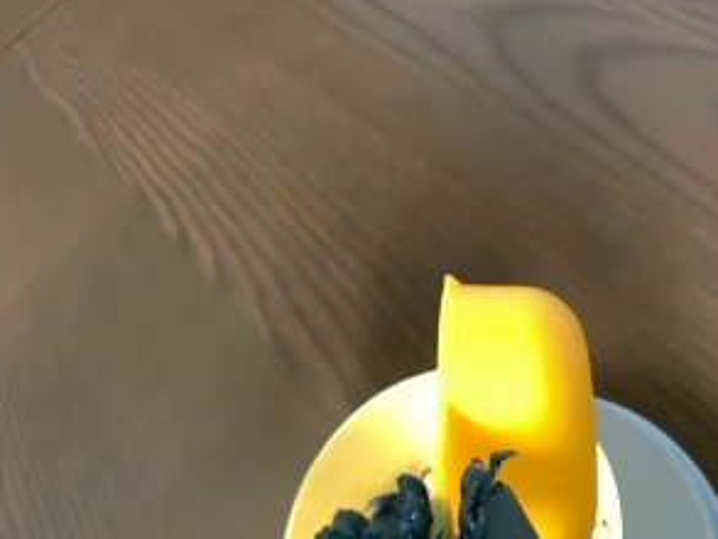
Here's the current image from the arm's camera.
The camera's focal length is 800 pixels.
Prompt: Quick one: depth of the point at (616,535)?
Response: 26 cm

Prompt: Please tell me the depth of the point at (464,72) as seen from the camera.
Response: 51 cm

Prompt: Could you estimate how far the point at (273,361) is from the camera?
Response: 45 cm

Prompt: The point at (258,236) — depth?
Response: 51 cm

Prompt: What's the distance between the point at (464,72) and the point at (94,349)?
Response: 30 cm

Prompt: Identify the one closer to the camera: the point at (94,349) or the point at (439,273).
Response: The point at (439,273)

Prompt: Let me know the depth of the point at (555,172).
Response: 43 cm

